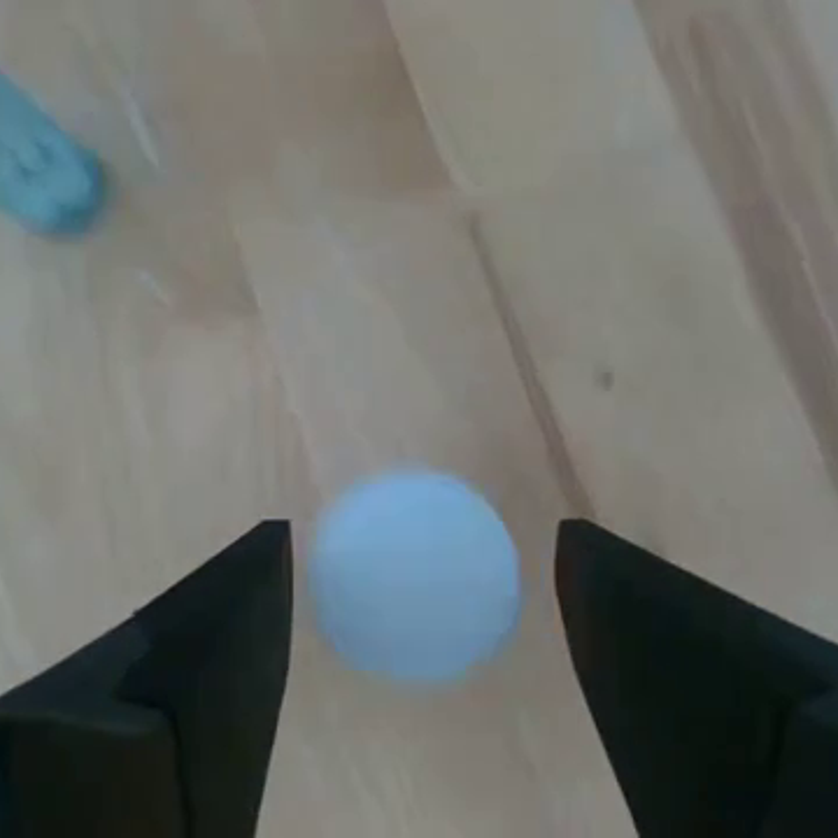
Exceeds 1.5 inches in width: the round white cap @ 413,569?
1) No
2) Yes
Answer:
1) No
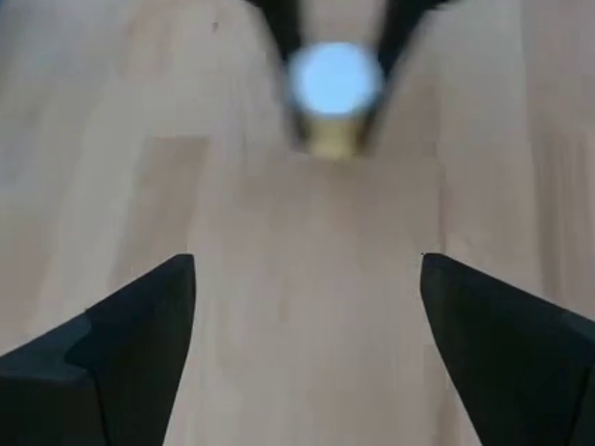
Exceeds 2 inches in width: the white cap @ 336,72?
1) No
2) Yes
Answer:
1) No
